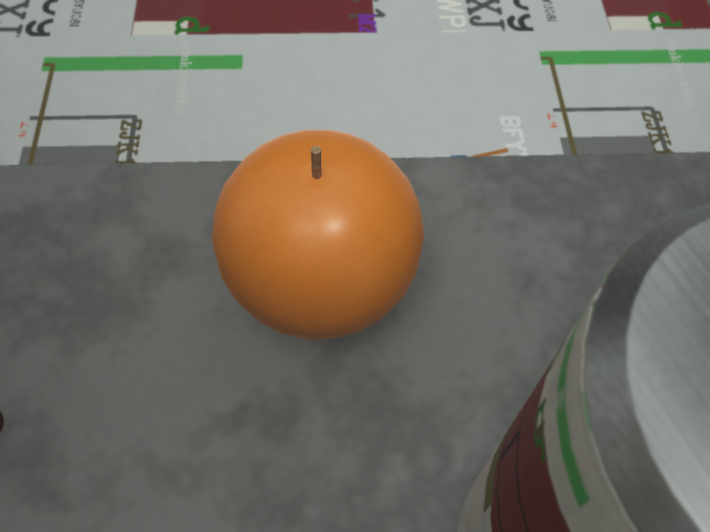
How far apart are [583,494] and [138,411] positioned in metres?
0.149

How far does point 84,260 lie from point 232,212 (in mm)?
73

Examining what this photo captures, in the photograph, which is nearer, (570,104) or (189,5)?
(570,104)

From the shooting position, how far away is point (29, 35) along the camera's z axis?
0.947 feet

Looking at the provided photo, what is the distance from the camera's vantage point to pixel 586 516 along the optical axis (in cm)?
9.7

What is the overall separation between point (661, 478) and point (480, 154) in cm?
19.1

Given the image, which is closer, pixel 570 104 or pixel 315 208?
pixel 315 208

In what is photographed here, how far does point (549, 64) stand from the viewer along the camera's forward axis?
0.944 feet

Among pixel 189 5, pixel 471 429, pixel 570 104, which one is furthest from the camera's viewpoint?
pixel 189 5

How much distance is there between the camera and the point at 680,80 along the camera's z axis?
0.935 feet

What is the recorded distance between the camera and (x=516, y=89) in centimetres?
28.0

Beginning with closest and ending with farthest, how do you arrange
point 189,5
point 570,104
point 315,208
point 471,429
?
point 315,208 → point 471,429 → point 570,104 → point 189,5

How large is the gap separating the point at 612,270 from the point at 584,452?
25 millimetres

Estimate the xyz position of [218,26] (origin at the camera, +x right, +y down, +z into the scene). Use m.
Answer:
(-0.055, -0.096, 0.294)

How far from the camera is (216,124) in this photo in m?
0.268

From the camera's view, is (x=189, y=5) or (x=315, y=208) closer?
(x=315, y=208)

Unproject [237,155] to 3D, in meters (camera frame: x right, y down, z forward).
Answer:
(-0.042, -0.039, 0.260)

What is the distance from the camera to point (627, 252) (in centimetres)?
10.3

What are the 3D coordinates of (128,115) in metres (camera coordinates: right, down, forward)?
(-0.083, -0.055, 0.269)

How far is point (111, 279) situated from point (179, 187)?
4.1 cm

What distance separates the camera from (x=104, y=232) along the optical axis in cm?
24.3

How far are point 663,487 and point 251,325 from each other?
0.159 meters

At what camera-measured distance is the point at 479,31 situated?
0.972 feet
